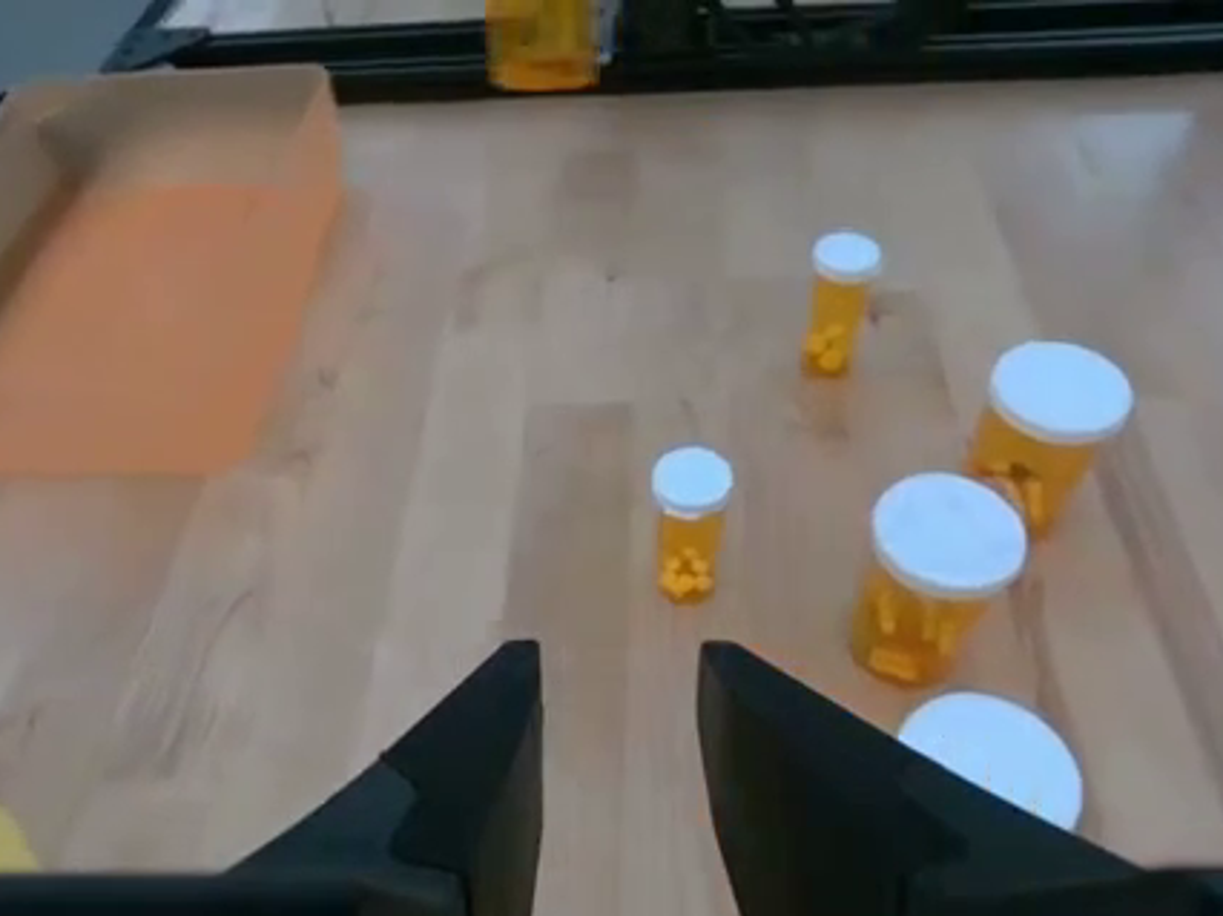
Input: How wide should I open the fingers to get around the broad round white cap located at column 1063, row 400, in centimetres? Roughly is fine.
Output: 5 centimetres
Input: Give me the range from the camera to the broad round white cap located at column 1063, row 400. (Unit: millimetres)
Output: 313 millimetres
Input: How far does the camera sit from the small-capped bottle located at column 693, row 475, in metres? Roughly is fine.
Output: 0.31 metres
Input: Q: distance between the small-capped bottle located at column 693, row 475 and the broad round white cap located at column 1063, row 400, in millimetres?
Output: 129 millimetres
